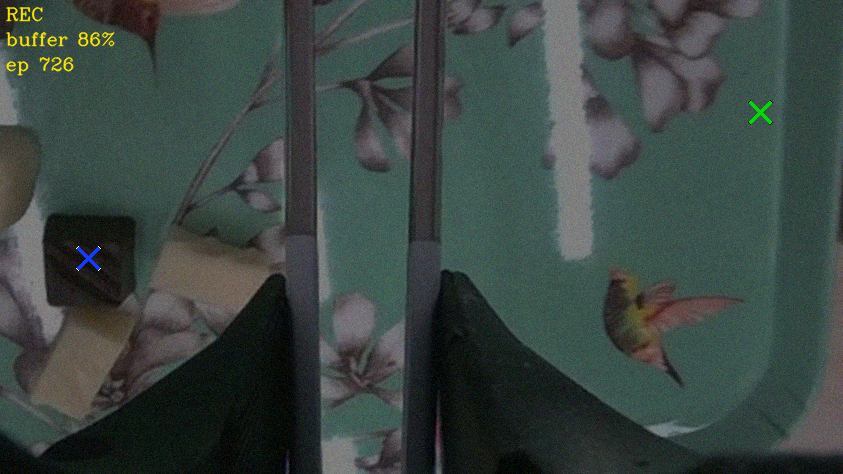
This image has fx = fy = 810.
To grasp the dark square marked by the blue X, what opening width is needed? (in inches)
1.0 in
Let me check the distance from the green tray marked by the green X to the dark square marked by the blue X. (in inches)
8.7 in
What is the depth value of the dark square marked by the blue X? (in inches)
9.5 in
